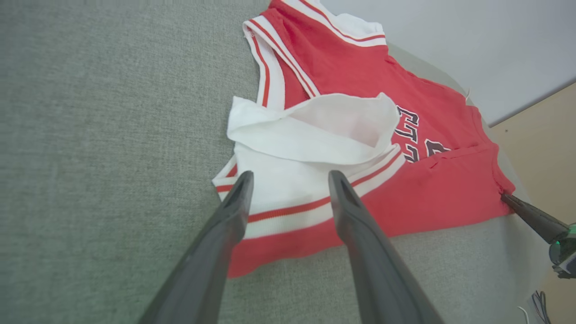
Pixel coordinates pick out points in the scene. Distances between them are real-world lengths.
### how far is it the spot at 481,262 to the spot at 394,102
20.5 centimeters

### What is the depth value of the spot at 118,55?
12.6 centimeters

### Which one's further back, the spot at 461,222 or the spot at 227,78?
the spot at 461,222

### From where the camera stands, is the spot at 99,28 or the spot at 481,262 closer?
the spot at 99,28

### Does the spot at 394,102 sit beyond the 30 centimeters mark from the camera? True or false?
false

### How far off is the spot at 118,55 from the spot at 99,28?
2.5 centimeters

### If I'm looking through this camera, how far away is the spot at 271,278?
12.3 centimeters

